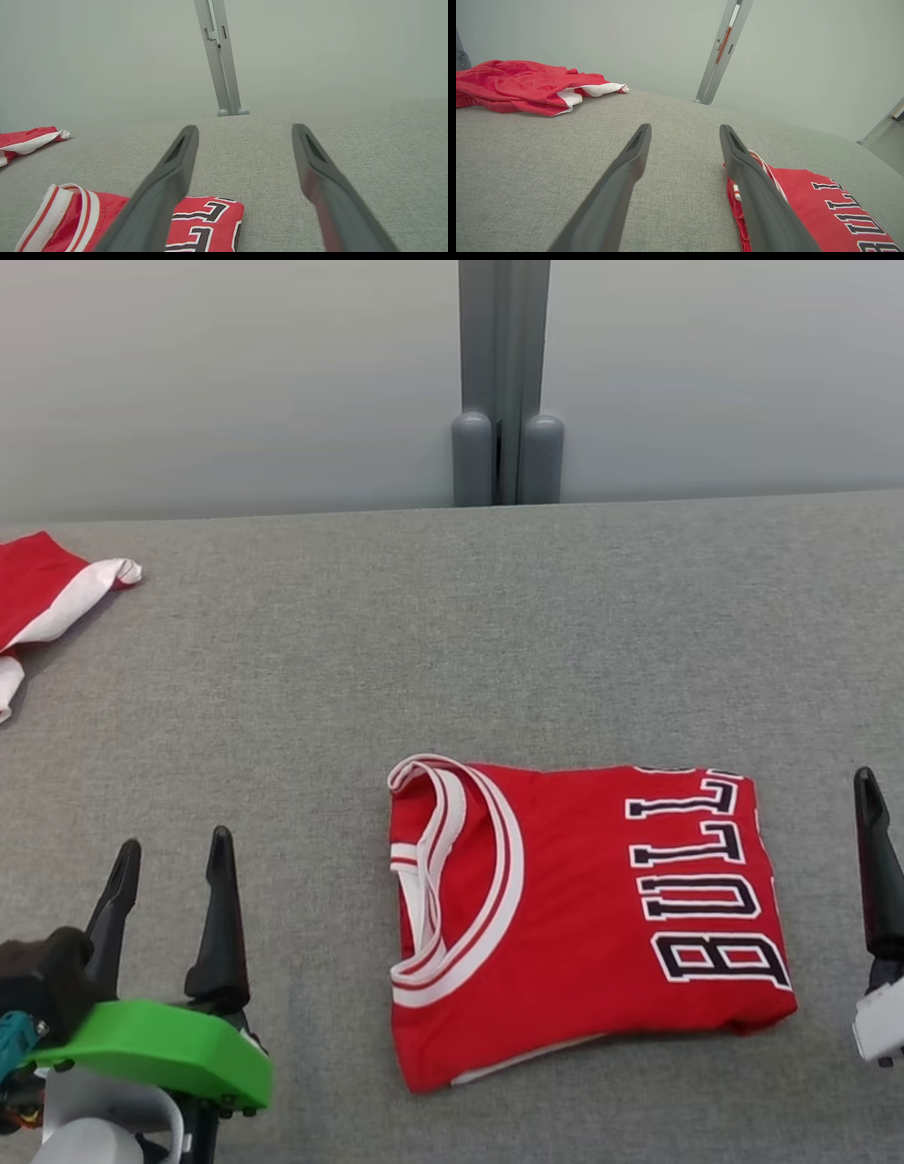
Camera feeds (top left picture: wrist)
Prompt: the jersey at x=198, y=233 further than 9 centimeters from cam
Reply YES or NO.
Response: YES

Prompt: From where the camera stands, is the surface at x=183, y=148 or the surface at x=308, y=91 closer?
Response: The surface at x=183, y=148

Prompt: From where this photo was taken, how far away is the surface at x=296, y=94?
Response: 71.6 centimeters

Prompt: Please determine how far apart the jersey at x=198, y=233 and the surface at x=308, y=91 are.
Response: 60.1 centimeters

